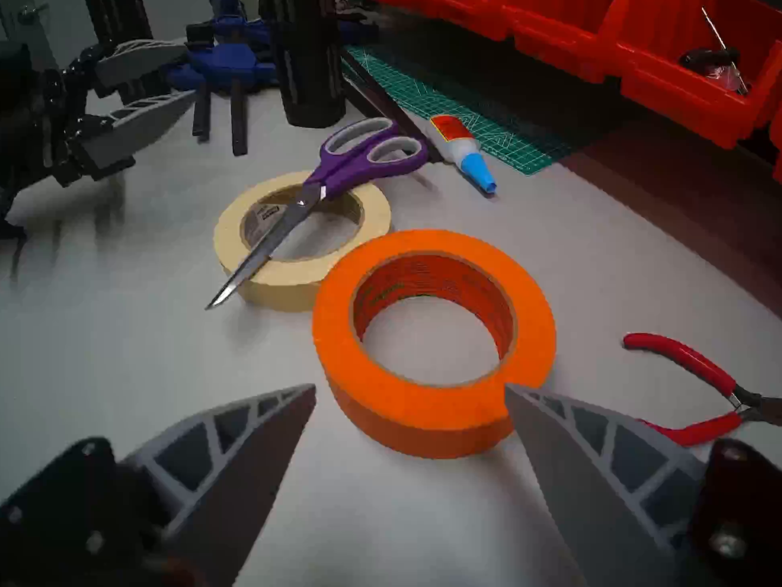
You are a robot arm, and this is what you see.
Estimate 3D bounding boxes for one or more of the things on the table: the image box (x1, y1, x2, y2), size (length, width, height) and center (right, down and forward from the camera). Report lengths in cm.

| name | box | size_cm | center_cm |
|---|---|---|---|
| orange tape roll | [312, 230, 556, 458] | [11.1, 10.9, 3.8] | [1.9, 2.3, 19.5] |

